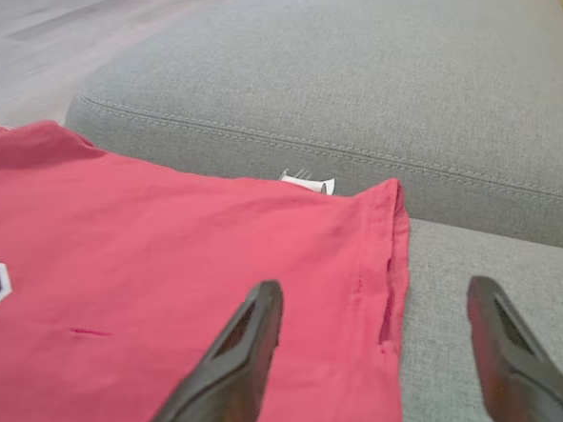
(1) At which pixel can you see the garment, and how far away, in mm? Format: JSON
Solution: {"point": [44, 351], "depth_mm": 158}
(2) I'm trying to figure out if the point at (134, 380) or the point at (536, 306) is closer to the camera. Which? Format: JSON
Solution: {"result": "point at (134, 380)"}
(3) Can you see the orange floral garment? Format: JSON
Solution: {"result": false}
